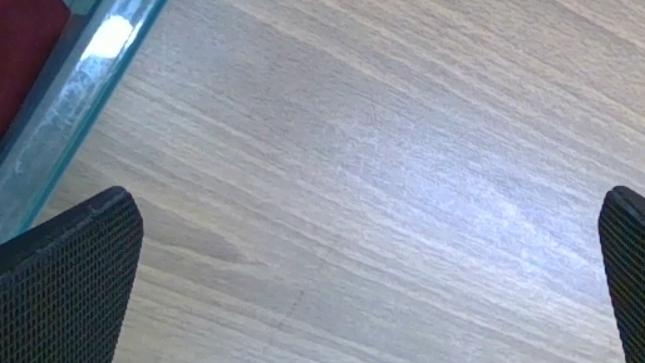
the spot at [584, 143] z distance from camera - 337 mm
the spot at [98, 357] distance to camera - 137 mm
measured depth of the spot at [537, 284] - 335 mm
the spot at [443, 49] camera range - 317 mm
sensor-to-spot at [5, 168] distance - 205 mm
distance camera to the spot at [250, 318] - 303 mm
